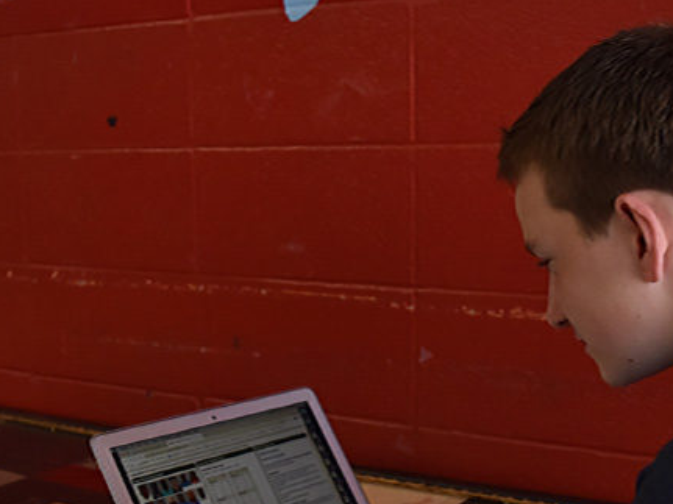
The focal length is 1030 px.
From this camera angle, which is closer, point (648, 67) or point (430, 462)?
point (648, 67)

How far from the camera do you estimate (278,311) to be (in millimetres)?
2198

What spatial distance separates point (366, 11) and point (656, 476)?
56.2 inches

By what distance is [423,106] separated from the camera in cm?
196

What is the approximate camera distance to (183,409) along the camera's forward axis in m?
2.39

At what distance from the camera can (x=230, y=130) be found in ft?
7.31

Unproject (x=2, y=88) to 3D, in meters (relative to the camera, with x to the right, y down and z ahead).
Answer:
(-0.81, -0.40, 2.63)

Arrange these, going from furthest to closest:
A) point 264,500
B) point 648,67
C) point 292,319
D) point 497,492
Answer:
point 292,319, point 497,492, point 264,500, point 648,67

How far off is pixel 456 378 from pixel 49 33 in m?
1.30

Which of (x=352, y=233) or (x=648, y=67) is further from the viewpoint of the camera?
(x=352, y=233)

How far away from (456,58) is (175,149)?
71 centimetres

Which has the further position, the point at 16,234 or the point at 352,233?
the point at 16,234

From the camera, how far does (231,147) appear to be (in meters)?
2.23

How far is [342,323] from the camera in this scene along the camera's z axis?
210 centimetres

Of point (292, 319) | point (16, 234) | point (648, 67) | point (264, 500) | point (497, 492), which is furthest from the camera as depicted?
point (16, 234)

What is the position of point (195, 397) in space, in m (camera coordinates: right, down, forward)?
(-0.32, 0.33, 2.35)

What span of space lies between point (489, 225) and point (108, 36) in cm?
104

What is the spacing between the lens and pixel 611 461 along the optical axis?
5.91 feet

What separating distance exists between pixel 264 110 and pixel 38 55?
2.28 ft

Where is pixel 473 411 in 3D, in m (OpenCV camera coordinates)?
(0.26, 0.31, 1.95)

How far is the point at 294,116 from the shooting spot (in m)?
2.13

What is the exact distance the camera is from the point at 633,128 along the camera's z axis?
2.88 feet

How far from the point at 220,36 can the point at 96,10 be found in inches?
14.6
